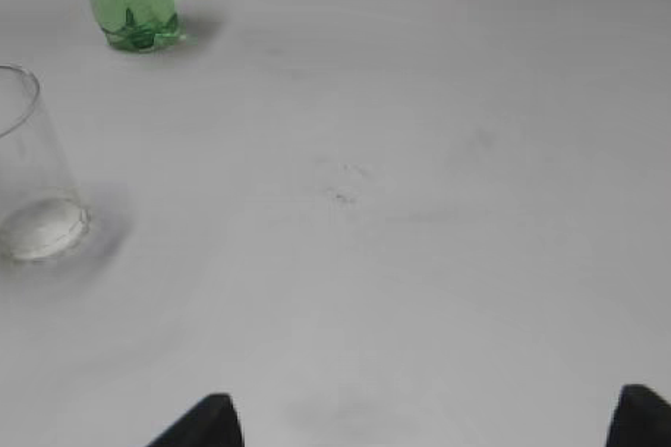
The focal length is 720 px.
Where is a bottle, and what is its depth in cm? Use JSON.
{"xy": [134, 5], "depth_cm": 54.6}
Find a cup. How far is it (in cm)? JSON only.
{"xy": [24, 202], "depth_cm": 40.0}
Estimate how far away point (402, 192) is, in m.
0.464
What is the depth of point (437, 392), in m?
0.368
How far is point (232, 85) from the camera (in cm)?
54.0
